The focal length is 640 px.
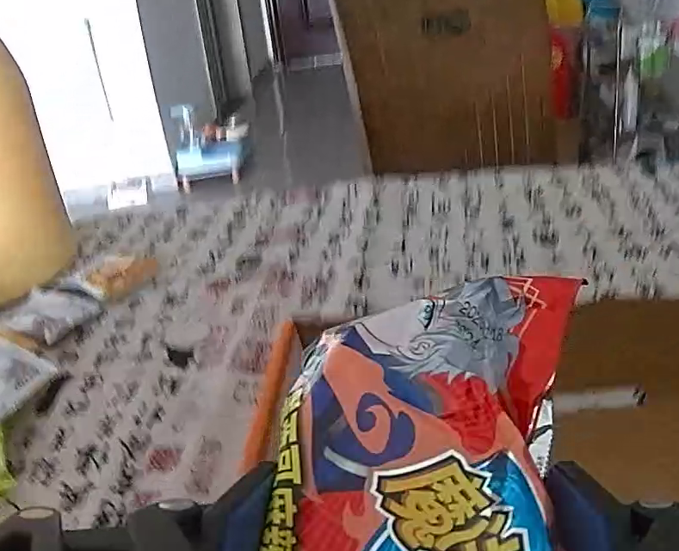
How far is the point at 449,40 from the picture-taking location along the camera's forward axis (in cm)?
106.9

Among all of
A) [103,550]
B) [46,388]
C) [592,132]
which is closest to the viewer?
[103,550]

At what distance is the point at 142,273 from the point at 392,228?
0.713 feet

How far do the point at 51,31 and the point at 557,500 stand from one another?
9.437ft

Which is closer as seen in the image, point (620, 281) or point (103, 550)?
point (103, 550)

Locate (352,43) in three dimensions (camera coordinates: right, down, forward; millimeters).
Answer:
(15, -392, 1040)

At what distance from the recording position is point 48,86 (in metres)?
2.566

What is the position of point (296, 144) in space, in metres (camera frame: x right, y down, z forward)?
(-0.213, -0.626, 3.050)

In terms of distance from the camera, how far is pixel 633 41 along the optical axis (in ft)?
5.680

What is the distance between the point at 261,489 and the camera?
131 millimetres

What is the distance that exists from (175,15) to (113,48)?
491mm

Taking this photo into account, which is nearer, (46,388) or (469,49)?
(46,388)

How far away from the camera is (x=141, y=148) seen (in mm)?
2717

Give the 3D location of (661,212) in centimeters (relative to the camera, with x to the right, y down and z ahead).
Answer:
(27.8, -5.8, 51.0)

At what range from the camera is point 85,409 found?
1.300 feet

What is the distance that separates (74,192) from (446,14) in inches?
87.90

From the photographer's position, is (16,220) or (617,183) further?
(617,183)

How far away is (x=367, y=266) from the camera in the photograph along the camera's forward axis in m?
0.497

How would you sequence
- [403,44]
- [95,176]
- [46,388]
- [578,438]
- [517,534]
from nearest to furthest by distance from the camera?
[517,534] < [578,438] < [46,388] < [403,44] < [95,176]

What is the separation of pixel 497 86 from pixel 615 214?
65.5 centimetres

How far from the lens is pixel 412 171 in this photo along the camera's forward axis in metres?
1.147

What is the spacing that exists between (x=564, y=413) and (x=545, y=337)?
183mm

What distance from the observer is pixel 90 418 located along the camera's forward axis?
389mm
